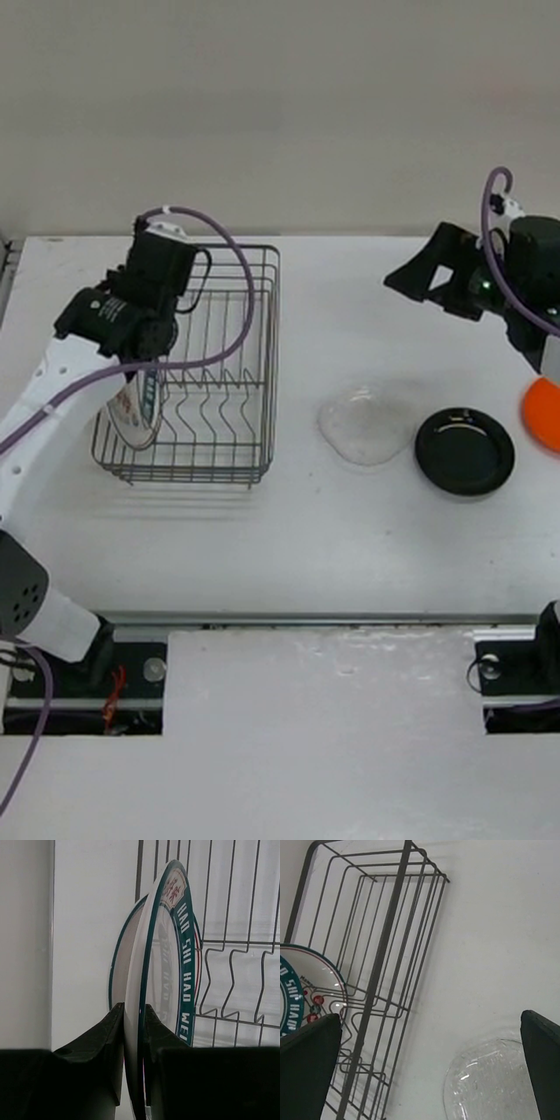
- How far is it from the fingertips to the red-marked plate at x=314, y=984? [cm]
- roughly 39.2 centimetres
